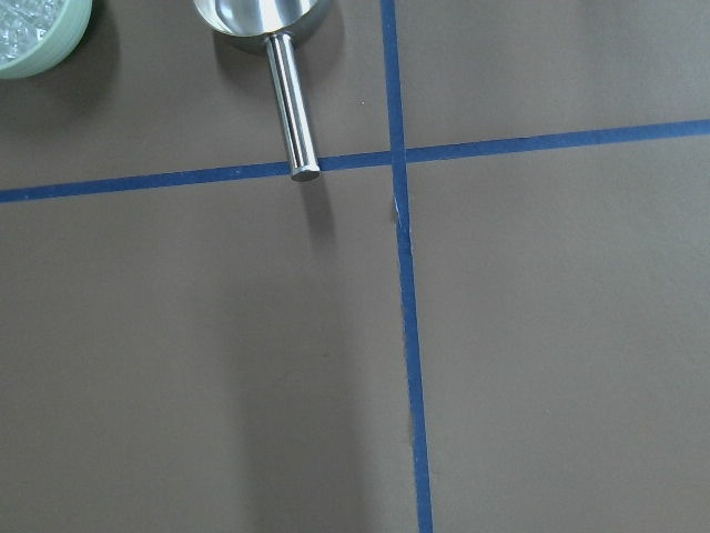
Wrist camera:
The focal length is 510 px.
Find the distance between pixel (371, 516) and the camera. Reply in plain English.
Its depth is about 0.368 m.

What's the camera depth reading for pixel (247, 309)? Reply in plain English.
Close to 0.379 m.

How distant is pixel (94, 73) from pixel (556, 56)? Reply in plain English.
The distance is about 0.342 m.

Are the camera and pixel (557, 353) more than 0.84 m apart? Return a boolean.
False

Estimate the distance between the camera and pixel (211, 277). Reply in plain English.
Looks like 0.382 m.

Please report the distance between the lens and pixel (94, 73). Reply in plain English.
Somewhere near 0.392 m.

what's the real distance pixel (91, 298) to pixel (371, 516)
Reply in plain English.
That's roughly 0.264 m.

